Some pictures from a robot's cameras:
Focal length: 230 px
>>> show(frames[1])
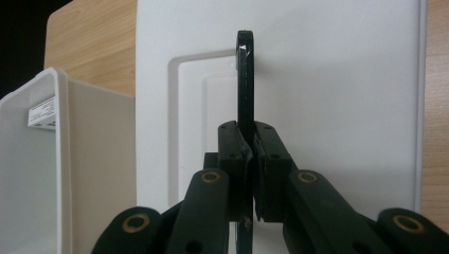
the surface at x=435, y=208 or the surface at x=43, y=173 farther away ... The surface at x=43, y=173
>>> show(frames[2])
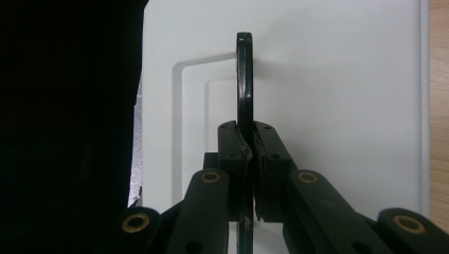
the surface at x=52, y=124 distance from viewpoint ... 0.924 meters
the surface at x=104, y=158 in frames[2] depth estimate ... 1.106 meters
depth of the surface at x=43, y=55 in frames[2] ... 0.867 meters
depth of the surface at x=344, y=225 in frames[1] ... 0.052 meters
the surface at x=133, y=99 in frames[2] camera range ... 1.186 meters
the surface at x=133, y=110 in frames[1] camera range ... 0.369 meters
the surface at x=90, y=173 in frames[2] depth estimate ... 1.063 meters
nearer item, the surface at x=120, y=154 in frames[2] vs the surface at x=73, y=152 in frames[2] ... The surface at x=73, y=152 in frames[2]
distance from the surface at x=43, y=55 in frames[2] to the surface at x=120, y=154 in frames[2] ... 0.532 meters
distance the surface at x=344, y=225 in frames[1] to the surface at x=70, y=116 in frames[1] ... 0.307 meters
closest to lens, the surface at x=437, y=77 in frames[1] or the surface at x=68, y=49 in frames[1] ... The surface at x=437, y=77 in frames[1]
